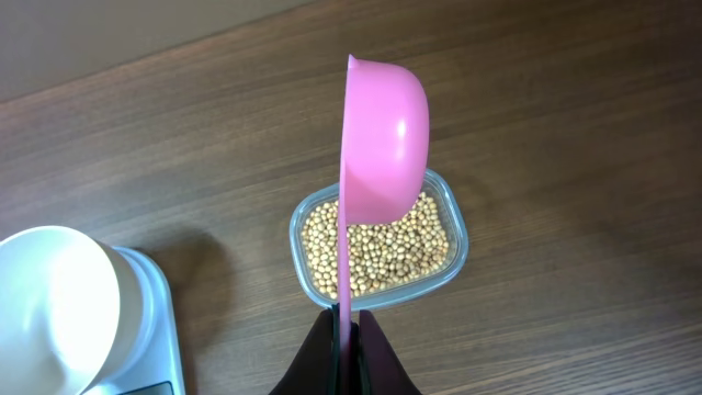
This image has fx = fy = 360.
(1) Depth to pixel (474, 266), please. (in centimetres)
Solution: 38.2 centimetres
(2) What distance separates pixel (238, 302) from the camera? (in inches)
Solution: 15.7 inches
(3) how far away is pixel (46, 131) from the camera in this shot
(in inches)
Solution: 19.2 inches
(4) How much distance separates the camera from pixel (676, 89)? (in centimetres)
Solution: 40.9 centimetres
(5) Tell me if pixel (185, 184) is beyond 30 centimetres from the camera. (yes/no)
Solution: yes
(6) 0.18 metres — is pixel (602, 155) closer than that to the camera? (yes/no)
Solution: no
